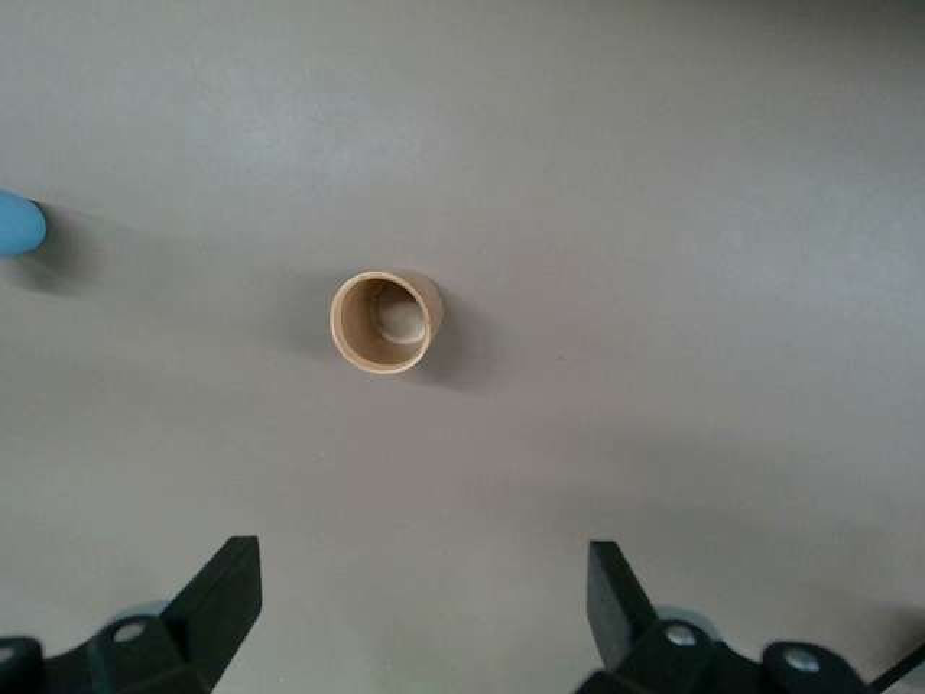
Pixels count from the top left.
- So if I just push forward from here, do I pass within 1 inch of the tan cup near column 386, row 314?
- no
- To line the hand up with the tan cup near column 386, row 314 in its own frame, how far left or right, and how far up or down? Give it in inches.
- left: 2.5 inches, up: 1.9 inches
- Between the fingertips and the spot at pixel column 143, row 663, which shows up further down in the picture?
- the spot at pixel column 143, row 663
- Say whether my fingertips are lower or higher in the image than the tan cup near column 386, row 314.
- lower
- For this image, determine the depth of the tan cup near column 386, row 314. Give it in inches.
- 21.8 inches
